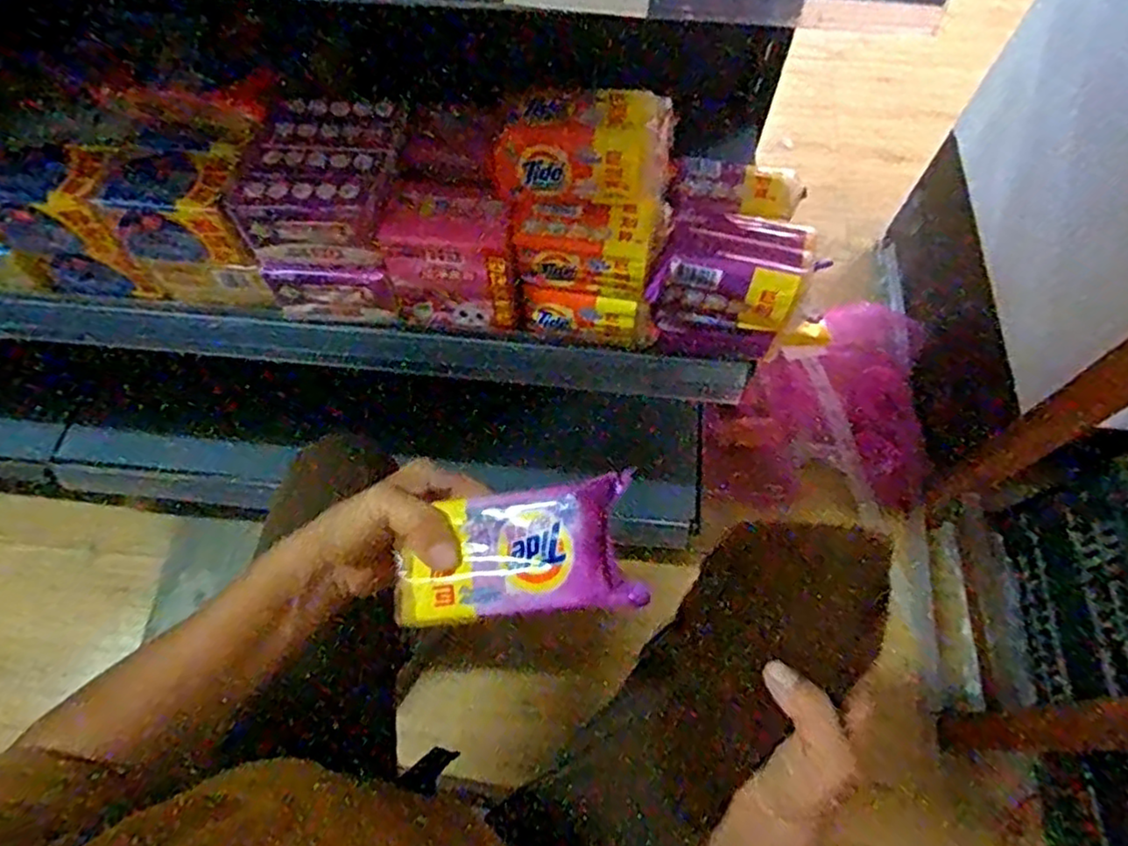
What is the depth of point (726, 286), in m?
0.539
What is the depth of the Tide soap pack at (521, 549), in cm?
36.2
